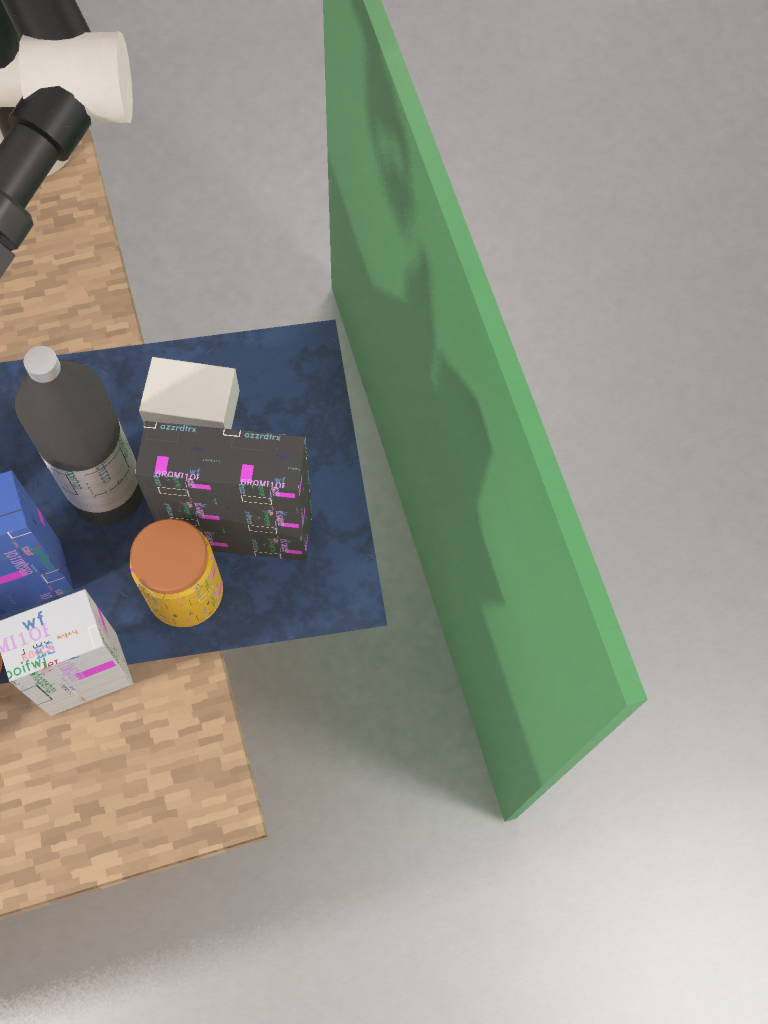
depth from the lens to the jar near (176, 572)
~1.18 m
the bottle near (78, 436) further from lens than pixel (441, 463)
no
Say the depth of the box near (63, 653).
~1.11 m
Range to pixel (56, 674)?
~1.14 m
